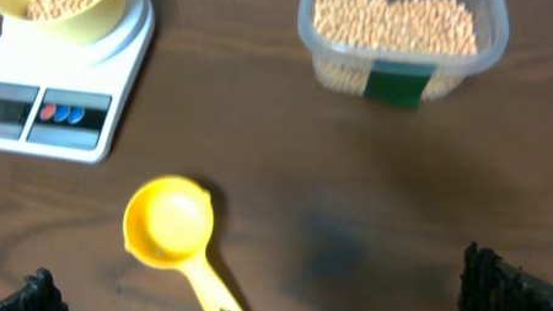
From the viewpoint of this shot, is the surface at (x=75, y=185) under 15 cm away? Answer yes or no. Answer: No
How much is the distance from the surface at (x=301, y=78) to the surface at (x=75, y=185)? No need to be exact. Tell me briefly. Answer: ~23 cm
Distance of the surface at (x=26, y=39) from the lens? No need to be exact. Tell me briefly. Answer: The camera is 36 cm from the surface at (x=26, y=39).
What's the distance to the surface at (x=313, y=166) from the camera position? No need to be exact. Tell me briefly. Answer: About 34 cm.
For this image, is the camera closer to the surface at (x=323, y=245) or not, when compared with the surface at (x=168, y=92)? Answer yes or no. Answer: Yes
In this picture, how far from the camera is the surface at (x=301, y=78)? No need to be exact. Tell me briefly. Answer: Estimated at 39 cm.
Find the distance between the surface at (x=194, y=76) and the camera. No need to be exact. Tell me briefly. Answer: Somewhere near 39 cm.
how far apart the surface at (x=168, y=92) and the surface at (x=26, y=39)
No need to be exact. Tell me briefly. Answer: Roughly 15 cm in a straight line.
